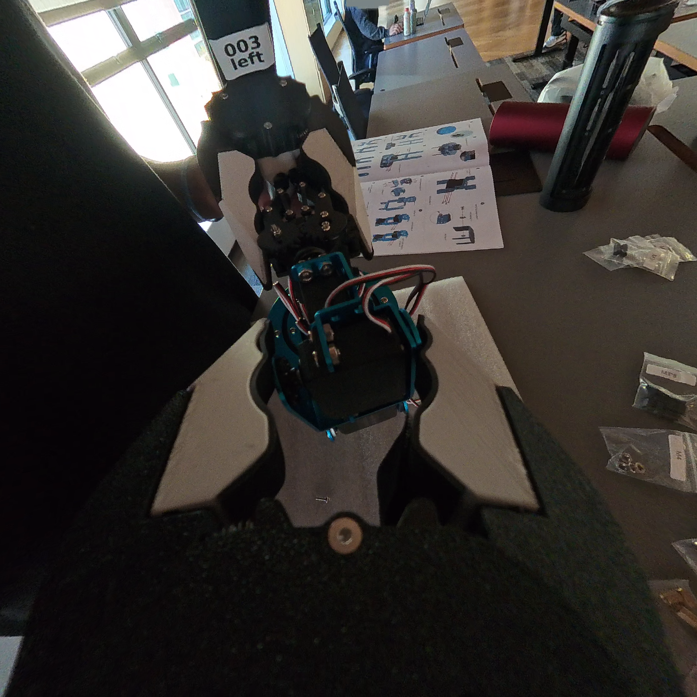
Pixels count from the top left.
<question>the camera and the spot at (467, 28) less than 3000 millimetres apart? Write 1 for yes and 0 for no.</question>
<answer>0</answer>
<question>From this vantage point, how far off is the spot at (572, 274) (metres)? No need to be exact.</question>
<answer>0.33 metres</answer>
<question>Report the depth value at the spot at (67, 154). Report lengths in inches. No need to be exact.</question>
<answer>8 inches</answer>
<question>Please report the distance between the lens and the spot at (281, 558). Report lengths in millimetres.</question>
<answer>49 millimetres</answer>
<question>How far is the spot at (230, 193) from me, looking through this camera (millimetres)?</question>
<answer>188 millimetres</answer>
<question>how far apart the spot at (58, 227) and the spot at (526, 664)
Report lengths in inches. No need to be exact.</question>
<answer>11 inches</answer>
